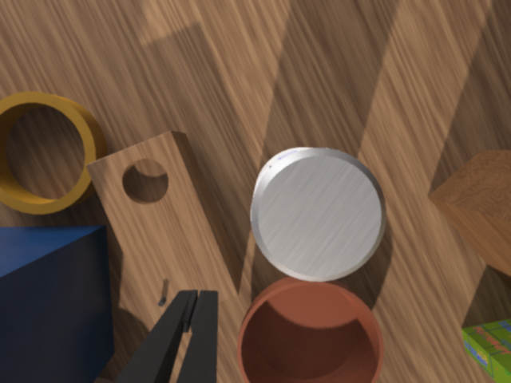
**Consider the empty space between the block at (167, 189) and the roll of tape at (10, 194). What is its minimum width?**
approximately 0.4 centimetres

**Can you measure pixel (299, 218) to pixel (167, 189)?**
approximately 11.3 centimetres

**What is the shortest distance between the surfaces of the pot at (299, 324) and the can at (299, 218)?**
approximately 2.1 centimetres

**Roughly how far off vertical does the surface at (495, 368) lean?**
approximately 0 degrees

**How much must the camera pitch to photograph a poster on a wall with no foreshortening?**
approximately 84 degrees

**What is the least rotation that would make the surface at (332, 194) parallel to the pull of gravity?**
approximately 90 degrees

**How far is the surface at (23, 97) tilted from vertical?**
approximately 90 degrees

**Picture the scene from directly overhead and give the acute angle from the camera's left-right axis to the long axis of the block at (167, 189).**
approximately 69 degrees

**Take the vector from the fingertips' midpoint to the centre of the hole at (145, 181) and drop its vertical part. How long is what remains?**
approximately 6.5 centimetres

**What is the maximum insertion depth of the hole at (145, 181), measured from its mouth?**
approximately 1.1 centimetres

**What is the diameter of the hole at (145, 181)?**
approximately 3.2 centimetres

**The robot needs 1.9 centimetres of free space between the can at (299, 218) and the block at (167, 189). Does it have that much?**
yes

